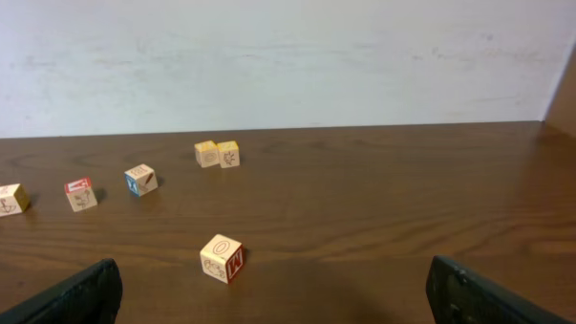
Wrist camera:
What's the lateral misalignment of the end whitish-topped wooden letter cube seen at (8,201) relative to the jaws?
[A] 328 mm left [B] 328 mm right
A
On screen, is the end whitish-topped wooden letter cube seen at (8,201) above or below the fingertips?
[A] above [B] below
A
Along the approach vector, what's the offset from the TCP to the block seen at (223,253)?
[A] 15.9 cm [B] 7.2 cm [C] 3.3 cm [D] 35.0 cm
A
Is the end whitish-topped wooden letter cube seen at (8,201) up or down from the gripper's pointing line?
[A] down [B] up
A
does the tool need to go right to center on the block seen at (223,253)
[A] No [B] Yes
A
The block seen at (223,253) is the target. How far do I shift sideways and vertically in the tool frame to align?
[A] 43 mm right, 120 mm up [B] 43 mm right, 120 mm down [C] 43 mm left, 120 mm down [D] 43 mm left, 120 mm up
C
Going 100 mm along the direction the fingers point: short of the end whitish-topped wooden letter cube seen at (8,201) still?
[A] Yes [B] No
A
